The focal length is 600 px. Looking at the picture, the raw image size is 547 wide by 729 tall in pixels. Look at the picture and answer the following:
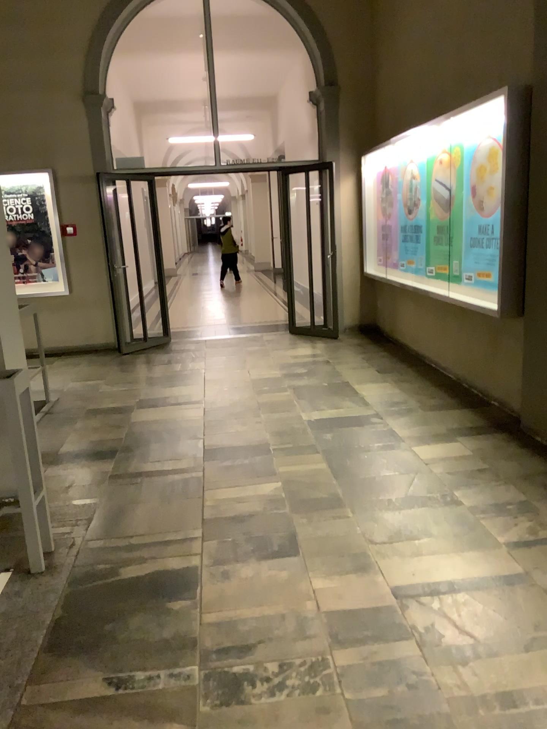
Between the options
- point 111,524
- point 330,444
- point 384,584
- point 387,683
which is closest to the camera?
point 387,683

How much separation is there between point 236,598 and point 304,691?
0.57 m

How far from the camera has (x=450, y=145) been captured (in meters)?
4.90

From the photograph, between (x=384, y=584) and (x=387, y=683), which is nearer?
(x=387, y=683)

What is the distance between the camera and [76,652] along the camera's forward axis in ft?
7.05

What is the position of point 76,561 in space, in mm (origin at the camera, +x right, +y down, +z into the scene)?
(-885, 927, 2729)

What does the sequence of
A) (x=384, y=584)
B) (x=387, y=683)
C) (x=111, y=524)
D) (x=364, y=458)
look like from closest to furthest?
(x=387, y=683) < (x=384, y=584) < (x=111, y=524) < (x=364, y=458)

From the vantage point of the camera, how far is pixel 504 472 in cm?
339

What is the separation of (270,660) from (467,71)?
14.3ft

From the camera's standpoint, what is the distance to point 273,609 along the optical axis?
232cm

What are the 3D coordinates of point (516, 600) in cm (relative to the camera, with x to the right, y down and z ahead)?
(92, 92, 227)

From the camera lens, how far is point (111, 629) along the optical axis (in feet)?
7.42

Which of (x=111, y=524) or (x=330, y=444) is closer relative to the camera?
(x=111, y=524)

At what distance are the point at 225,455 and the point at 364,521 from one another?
1.21m

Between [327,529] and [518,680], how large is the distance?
3.72 feet

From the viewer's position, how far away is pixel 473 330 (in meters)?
4.69

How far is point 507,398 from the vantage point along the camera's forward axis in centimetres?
421

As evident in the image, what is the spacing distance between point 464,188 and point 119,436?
329 cm

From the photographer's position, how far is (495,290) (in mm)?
4109

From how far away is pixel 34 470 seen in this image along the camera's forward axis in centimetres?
268

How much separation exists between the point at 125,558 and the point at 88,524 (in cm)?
43

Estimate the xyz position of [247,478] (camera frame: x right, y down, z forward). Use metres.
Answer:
(-0.14, 0.71, 3.53)

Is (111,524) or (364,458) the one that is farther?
(364,458)
